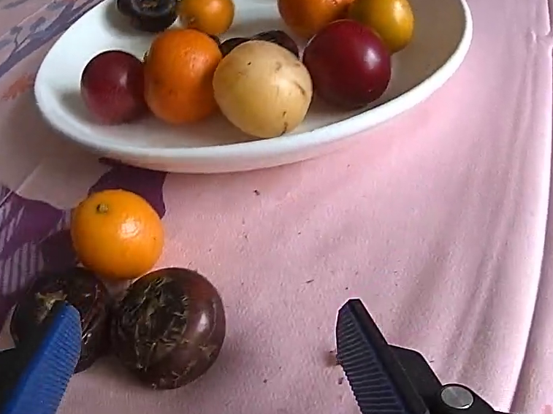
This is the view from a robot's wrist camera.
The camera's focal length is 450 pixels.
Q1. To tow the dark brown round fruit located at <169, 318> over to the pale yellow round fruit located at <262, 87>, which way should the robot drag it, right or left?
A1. Right

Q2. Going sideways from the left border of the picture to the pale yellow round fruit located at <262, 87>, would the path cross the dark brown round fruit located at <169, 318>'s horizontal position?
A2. Yes

